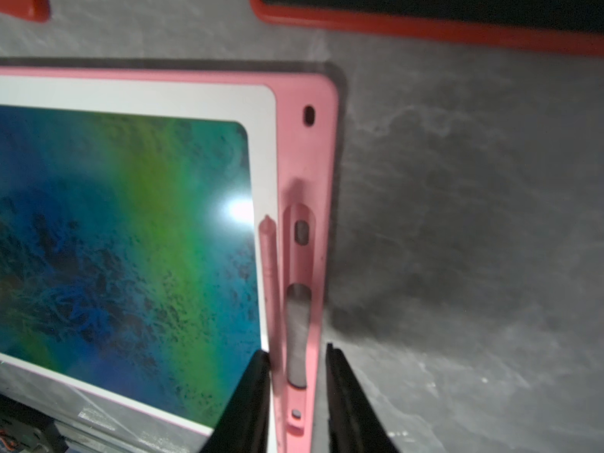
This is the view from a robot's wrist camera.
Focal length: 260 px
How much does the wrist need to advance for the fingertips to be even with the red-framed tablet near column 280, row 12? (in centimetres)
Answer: 1.2 centimetres
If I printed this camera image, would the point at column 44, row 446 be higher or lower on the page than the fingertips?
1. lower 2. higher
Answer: 1
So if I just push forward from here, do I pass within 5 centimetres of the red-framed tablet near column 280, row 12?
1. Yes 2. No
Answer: 2
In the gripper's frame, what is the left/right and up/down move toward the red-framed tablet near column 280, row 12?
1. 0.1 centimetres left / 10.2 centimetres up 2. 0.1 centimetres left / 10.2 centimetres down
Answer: 1
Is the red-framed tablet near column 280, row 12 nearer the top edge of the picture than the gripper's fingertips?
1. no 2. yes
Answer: 2
